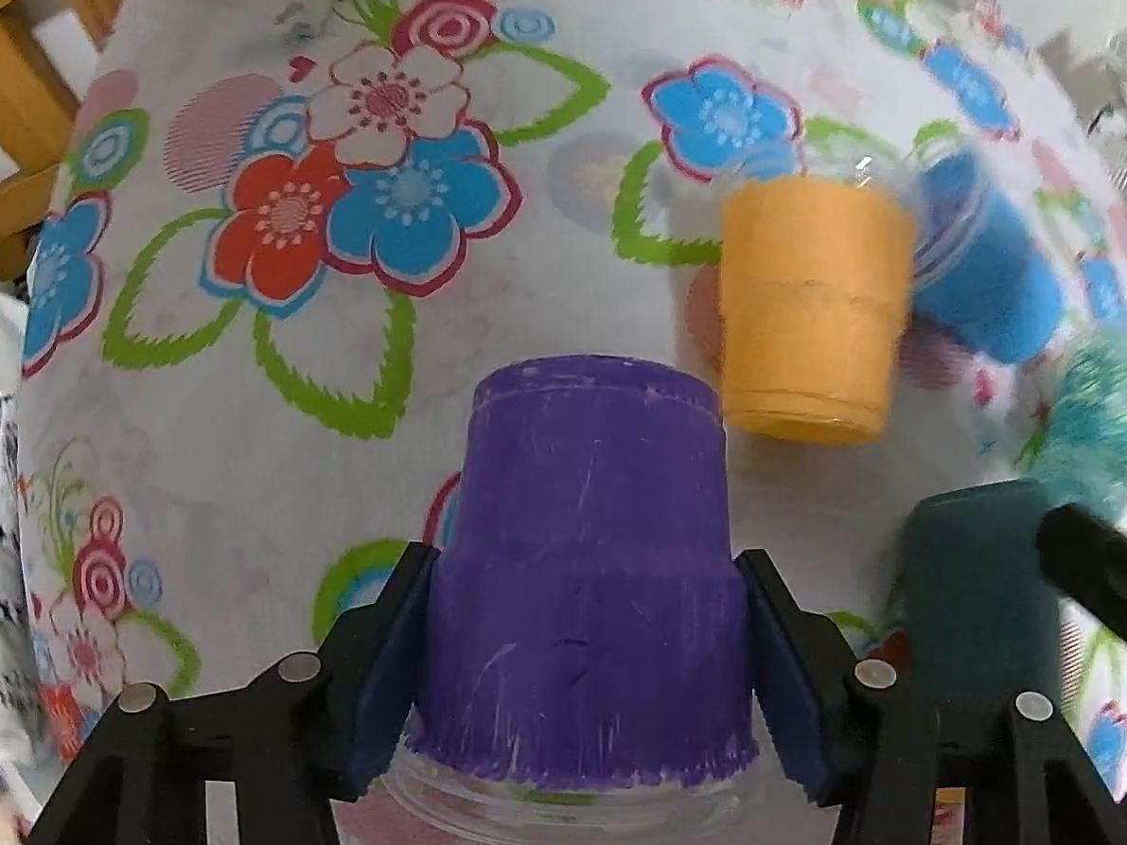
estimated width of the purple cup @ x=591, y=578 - 5.3cm
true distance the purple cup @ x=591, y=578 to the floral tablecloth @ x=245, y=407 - 14.6cm
